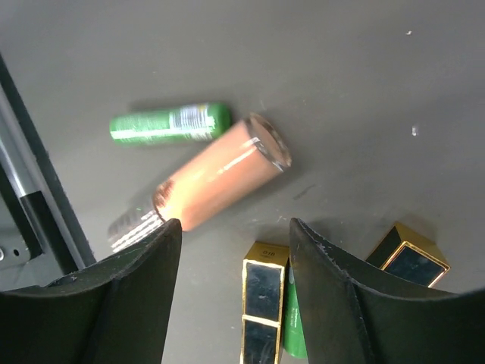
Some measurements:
the on-screen vertical direction for getting the peach tube to the black case @ (264,292) is down
As seen in the photo, from the black case @ (264,292) the gripper is off to the left.
